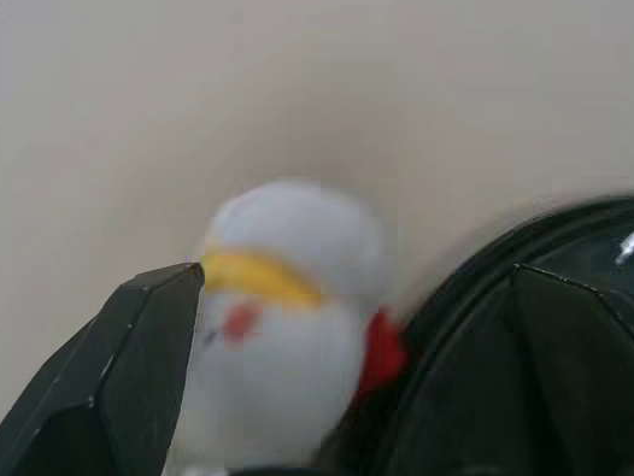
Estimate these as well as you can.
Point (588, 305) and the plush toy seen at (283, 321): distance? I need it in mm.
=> 56 mm.
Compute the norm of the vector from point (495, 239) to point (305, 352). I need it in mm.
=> 66 mm.
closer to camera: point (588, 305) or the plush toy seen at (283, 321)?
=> Point (588, 305).
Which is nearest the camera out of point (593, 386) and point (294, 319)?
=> Point (593, 386).
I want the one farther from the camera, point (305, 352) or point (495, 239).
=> Point (495, 239).
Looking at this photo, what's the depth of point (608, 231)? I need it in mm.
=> 122 mm.
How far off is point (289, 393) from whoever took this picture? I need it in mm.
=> 94 mm.
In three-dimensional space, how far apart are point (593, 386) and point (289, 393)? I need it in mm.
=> 54 mm.
